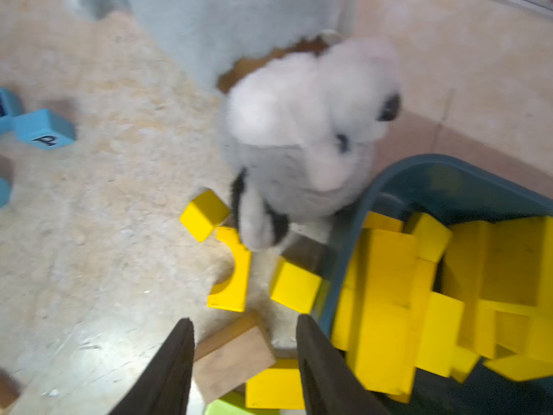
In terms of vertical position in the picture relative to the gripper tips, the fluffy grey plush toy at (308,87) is further up.
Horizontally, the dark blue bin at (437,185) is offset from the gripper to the right.
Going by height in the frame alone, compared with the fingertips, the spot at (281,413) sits lower.
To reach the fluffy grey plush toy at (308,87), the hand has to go right.
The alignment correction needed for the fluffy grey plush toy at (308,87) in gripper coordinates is 0.033 metres to the right and 0.085 metres up.
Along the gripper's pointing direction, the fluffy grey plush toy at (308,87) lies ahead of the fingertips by 0.071 metres.
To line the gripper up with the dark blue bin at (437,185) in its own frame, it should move 0.144 metres to the right and 0.022 metres up.
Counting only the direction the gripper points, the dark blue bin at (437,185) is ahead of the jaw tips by 0.100 metres.
